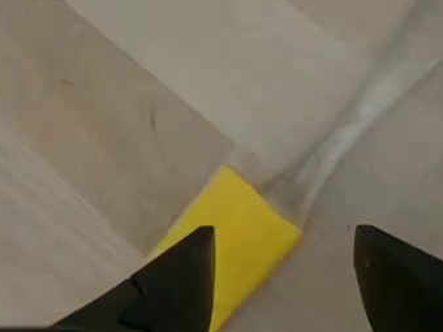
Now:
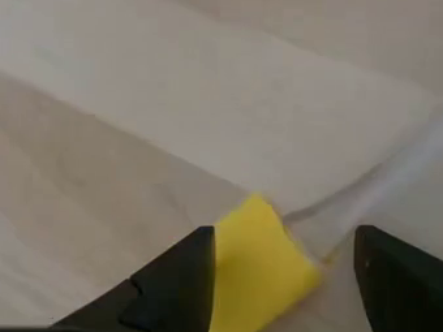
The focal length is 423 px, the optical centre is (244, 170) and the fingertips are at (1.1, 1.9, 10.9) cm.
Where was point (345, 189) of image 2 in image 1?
[309, 152]
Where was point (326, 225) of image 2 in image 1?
[300, 190]
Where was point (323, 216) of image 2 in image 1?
[296, 182]
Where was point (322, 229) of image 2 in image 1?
[297, 194]
